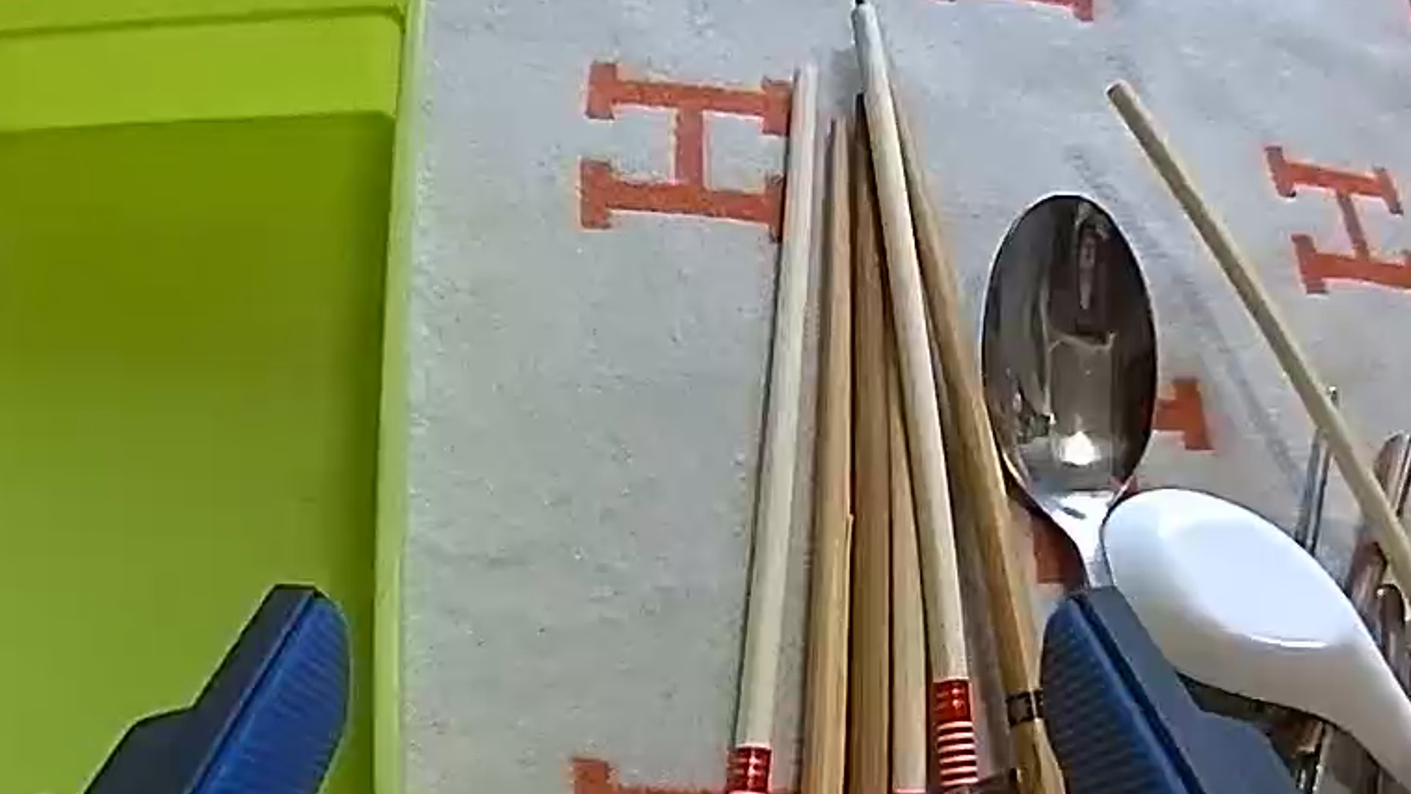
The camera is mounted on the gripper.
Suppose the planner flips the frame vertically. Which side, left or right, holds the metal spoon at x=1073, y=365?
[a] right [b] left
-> a
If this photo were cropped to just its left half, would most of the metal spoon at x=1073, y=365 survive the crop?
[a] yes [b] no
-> b
